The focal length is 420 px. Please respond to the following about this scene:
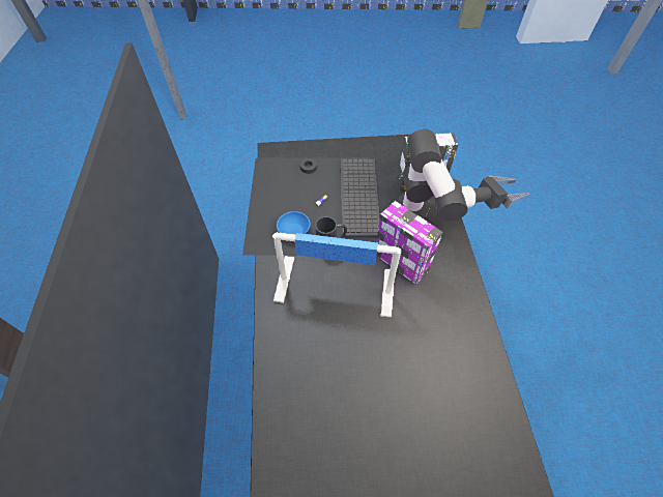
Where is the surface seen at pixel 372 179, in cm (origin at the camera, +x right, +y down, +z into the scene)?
(14.8, -24.9, 152.4)

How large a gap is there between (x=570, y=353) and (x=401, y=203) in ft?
4.124

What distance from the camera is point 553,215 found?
249.3 centimetres

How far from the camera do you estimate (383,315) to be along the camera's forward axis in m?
1.228

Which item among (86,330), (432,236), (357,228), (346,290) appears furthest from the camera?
(357,228)

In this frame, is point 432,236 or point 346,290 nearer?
point 432,236

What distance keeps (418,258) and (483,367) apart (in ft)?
1.128

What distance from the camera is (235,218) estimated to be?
2.479 metres

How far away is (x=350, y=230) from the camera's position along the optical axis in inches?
54.90

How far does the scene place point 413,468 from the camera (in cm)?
101.2

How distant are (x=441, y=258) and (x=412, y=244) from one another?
0.222m

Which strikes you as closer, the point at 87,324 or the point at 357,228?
the point at 87,324

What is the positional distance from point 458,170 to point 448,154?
1.392m

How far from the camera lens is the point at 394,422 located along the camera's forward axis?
1.071m

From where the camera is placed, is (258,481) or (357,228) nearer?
(258,481)

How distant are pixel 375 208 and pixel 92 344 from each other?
3.015 ft

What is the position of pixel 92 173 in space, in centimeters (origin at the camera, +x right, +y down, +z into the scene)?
(-57.2, -18.0, 101.1)

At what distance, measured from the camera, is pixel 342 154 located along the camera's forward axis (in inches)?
63.83

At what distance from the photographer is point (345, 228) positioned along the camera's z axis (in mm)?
1323

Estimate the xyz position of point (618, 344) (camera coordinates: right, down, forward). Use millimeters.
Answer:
(1391, 464, 2043)

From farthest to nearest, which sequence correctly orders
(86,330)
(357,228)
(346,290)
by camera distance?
1. (357,228)
2. (346,290)
3. (86,330)

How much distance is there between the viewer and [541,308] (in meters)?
2.152

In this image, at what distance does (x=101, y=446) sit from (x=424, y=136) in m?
1.138
